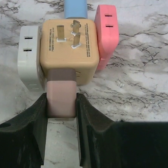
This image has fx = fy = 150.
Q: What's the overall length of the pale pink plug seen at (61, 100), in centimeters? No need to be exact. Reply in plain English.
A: It's about 4 cm long.
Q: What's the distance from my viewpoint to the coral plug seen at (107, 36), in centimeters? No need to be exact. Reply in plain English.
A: Depth: 13 cm.
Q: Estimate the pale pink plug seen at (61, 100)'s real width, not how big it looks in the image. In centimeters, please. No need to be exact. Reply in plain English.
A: roughly 3 cm
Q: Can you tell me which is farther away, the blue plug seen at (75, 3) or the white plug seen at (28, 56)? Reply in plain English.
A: It would be the blue plug.
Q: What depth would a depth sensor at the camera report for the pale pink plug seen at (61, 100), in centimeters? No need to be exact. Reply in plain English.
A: It's about 13 cm away.
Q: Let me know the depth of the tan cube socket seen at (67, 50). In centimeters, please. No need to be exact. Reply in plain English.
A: 14 cm.
